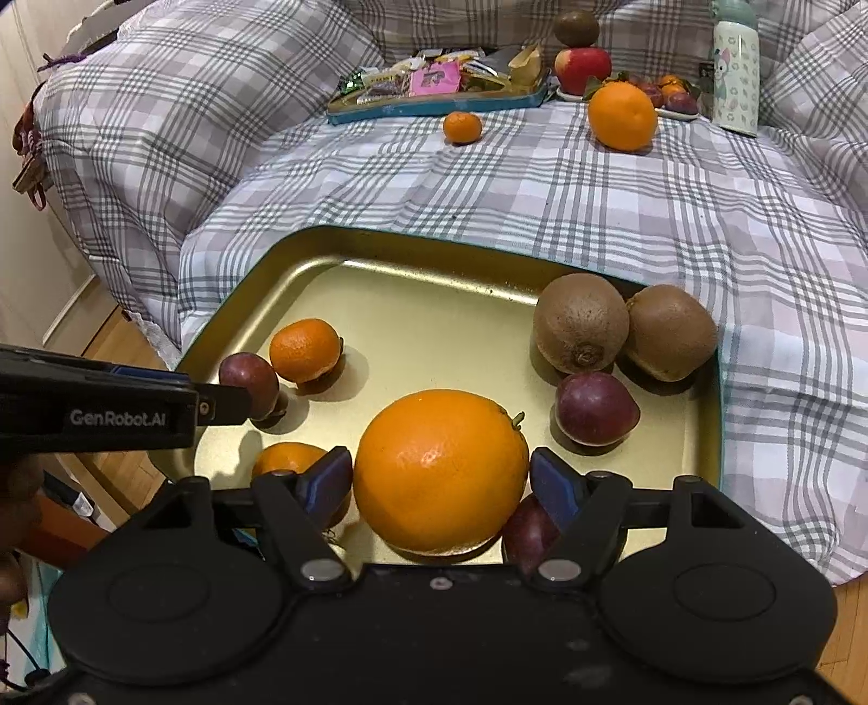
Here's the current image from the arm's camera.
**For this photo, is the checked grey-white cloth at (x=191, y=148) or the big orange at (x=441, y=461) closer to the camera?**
The big orange, I think.

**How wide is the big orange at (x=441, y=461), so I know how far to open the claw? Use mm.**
It measures about 58 mm.

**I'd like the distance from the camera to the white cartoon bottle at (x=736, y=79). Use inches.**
Roughly 11.9 in.

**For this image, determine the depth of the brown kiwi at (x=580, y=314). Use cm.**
Somewhere near 19.5 cm.

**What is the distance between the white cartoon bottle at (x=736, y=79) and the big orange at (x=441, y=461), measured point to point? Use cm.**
~54.1 cm

